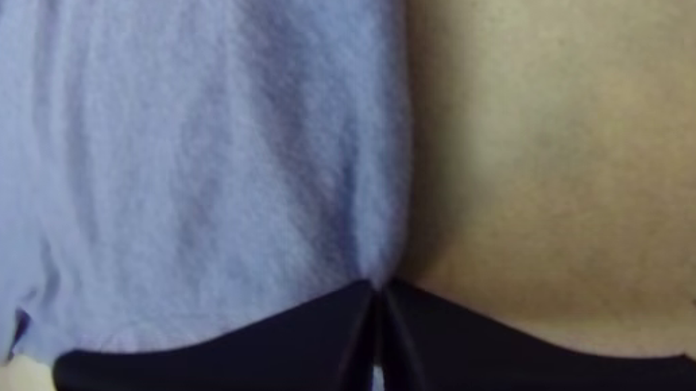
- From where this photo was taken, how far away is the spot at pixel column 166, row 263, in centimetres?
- Around 15.4 cm
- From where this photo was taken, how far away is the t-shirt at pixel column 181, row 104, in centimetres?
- Around 13.9 cm
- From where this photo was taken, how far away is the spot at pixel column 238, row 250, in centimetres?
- Around 13.3 cm
